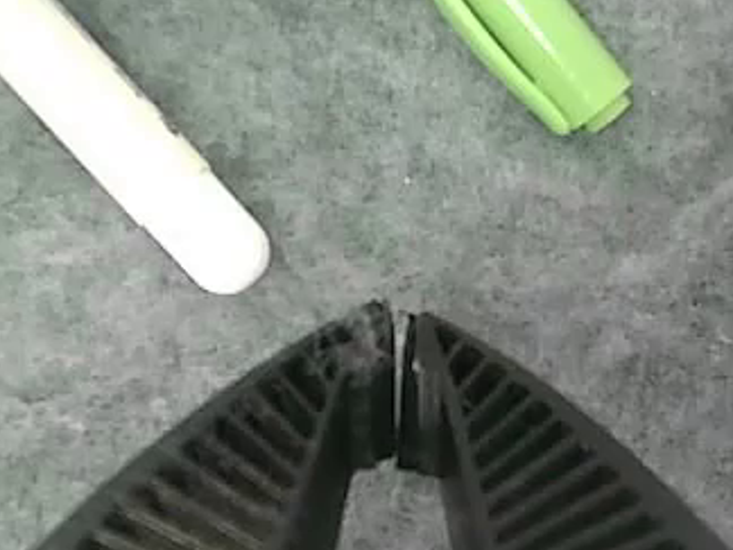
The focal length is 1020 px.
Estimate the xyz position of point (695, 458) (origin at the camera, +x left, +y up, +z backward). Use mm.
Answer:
(-49, -27, -150)

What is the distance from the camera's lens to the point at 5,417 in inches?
5.68

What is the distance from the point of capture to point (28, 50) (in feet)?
0.447

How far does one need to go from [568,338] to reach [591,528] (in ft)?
0.189

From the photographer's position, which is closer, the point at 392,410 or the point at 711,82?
the point at 392,410

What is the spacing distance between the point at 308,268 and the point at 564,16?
0.052 m

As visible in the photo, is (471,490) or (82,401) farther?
(82,401)

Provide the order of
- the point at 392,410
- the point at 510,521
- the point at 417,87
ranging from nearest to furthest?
the point at 510,521 → the point at 392,410 → the point at 417,87

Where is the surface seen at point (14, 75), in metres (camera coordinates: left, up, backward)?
(0.046, 0.026, -0.138)

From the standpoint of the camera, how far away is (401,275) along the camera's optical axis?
150 millimetres

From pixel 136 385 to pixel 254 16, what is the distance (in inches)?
2.18

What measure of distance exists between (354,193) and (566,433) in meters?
0.054

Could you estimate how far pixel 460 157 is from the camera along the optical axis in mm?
152

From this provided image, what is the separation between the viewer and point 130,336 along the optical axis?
0.146m

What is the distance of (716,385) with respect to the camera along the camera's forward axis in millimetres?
151

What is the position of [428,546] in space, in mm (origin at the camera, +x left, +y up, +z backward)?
(-9, -38, -147)

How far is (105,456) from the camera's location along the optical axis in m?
0.145

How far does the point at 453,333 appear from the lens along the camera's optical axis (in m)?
0.128

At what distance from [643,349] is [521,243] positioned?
0.024 metres

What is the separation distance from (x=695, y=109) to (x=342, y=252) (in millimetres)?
60

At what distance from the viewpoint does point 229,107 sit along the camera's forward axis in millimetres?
150

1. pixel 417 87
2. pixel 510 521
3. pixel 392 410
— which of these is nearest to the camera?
pixel 510 521
